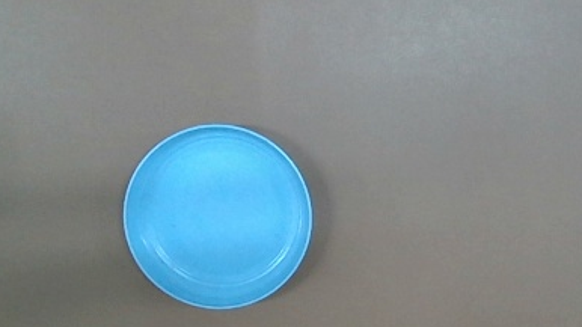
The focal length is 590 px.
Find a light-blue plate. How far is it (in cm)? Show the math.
Location: (217, 214)
Opposite edges: (124, 216), (311, 216)
Apparent size = 311 - 124 = 187 px
Real size ≈ 19.6 cm
Depth = focal length · real size / apparent size = 590 · 19.6 / 187 = 61.8 cm
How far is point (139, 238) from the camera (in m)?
0.614
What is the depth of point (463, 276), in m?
0.644
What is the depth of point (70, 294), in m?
0.635
